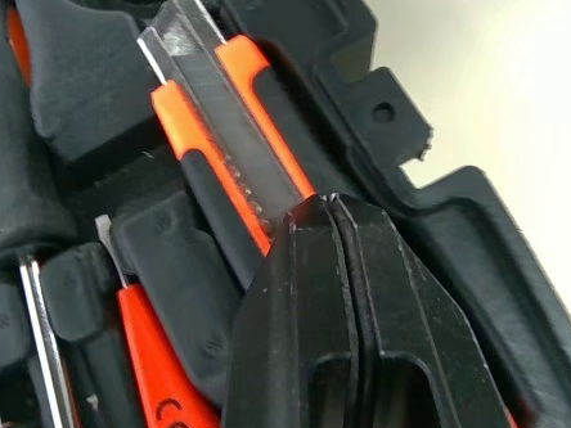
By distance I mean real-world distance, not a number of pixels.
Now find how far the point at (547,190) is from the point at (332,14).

The straight-line distance between the point at (332,14) and the point at (547,190) is 2.7 inches.

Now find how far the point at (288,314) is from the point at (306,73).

The straight-line distance between the point at (306,73) and the point at (288,314) is 2.7 inches.

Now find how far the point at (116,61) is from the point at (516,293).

The straight-line distance between the point at (516,293) and the point at (116,61) is 4.2 inches.

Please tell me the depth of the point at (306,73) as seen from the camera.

The camera's distance to the point at (306,73) comes out to 4.6 inches.

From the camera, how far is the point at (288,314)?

The distance between the lens and the point at (288,314) is 2.5 inches.

